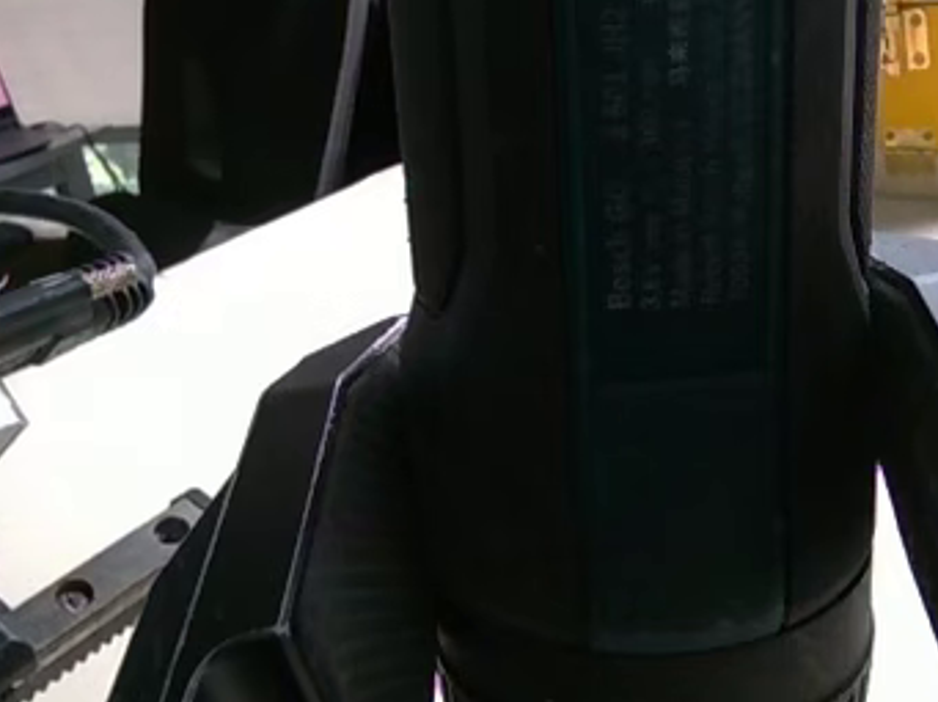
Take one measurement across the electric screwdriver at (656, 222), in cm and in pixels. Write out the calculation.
True size ≈ 3.1 cm
Endpoints: (411, 222), (867, 222)
Apparent size = 867 − 411 = 456 px
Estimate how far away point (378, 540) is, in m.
0.08
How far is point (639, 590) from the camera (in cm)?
7.8
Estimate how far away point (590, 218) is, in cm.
6.9
